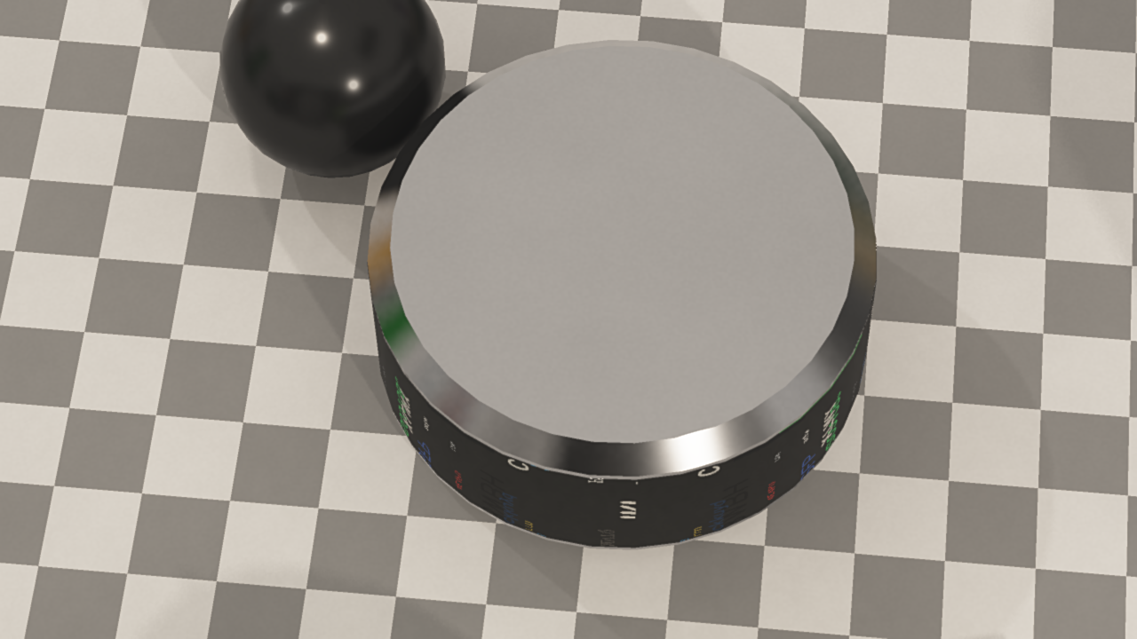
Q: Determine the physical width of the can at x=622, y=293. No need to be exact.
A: Width-wise, the can at x=622, y=293 comes in at 3 in.
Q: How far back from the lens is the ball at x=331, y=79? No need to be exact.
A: The depth at the ball at x=331, y=79 is 22 in.
